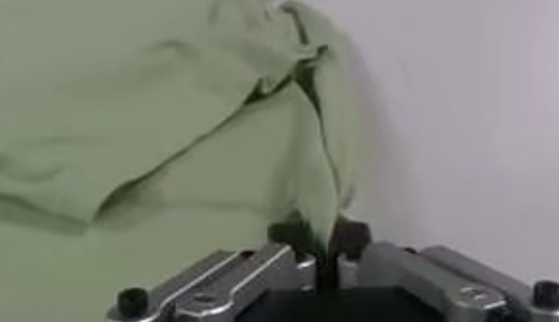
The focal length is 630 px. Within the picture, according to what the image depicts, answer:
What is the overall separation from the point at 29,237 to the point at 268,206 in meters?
0.090

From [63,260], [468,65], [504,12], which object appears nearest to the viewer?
[63,260]

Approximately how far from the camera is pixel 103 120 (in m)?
0.282

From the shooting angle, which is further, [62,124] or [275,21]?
[275,21]

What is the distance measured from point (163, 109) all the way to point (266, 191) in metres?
0.062

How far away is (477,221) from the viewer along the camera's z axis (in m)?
0.242

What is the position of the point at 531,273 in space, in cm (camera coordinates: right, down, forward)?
(8.9, 3.9, 22.3)

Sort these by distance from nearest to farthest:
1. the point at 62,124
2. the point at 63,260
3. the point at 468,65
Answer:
the point at 63,260
the point at 62,124
the point at 468,65

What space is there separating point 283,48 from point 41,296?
15.8cm

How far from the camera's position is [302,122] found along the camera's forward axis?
279mm

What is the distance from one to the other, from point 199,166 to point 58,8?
17.0 cm

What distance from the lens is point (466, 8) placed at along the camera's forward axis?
392mm

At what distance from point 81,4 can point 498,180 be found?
0.253m

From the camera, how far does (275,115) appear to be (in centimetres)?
28.6

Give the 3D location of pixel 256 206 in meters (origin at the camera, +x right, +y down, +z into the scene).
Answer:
(-0.009, 0.018, 0.263)

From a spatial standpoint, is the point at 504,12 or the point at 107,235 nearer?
the point at 107,235

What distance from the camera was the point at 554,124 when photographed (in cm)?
29.4

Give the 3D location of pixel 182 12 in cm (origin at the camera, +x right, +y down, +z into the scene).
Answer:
(-5.6, -8.5, 35.9)

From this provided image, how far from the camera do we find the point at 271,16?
355mm

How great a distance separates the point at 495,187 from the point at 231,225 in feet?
0.355

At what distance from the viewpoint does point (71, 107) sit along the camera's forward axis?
28.9 cm

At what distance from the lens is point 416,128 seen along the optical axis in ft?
0.943

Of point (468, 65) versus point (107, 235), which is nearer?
point (107, 235)
